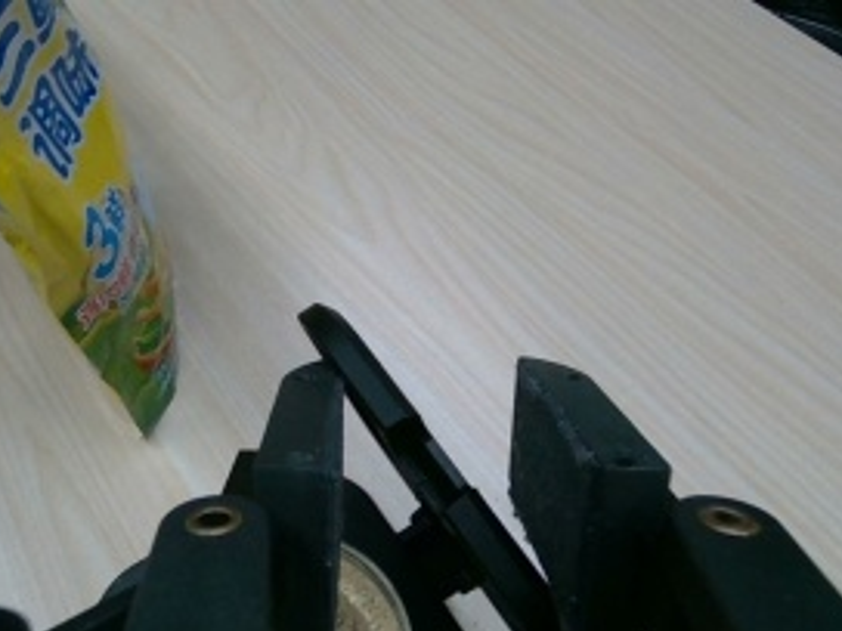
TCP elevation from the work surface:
14.6 centimeters
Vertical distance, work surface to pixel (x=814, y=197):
0.0 centimeters
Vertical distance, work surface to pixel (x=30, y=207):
11.9 centimeters
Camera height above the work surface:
24.5 centimeters
